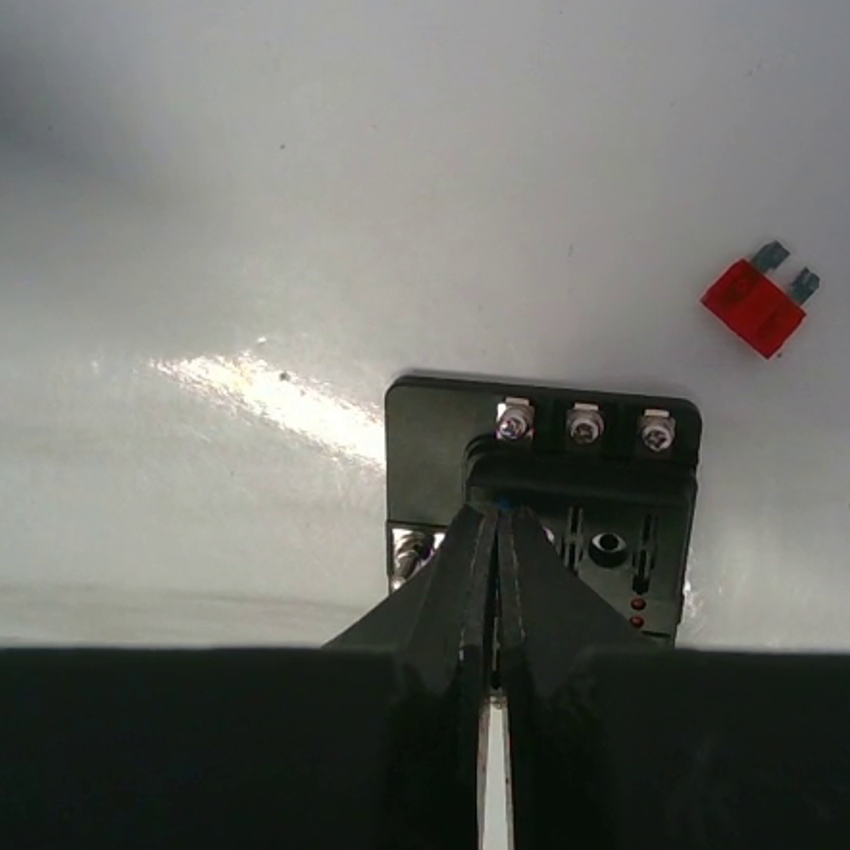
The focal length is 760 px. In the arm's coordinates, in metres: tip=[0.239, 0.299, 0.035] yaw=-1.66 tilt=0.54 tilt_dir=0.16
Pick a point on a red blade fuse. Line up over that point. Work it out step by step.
Red blade fuse: pixel (747, 300)
Going straight down, the gripper lands at: (495, 489)
Error right in the image ≈ 0.051 m
Error up in the image ≈ 0.040 m
Image right, in the arm's axes = (cos(yaw), sin(yaw)) = (cos(-1.66), sin(-1.66)) = (-0.089, -0.996)
Image up, in the arm's axes = (-sin(yaw), cos(yaw)) = (0.996, -0.089)
Move = error right · image right + error up · image up = 0.051 · (-0.089, -0.996) + 0.040 · (0.996, -0.089) = (0.035, -0.054) m
Goal = tip + move = (0.239, 0.299) + (0.035, -0.054) = (0.274, 0.245) m
Length of the move = √(0.035² + (-0.054)²) = 0.064 m
Lined up before the move (within 0.02 m)? 0.064 ≥ 0.02, so no
